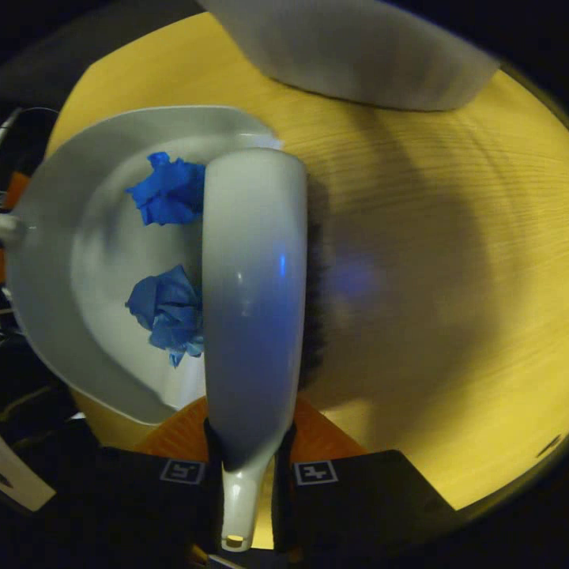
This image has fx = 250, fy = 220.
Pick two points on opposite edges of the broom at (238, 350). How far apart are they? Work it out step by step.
Real size: about 3.5 cm
Edges: (205, 350), (300, 350)
Size in pixels = 300 - 205 = 95 px
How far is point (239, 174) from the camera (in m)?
0.077
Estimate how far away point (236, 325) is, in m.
0.083
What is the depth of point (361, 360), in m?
0.121
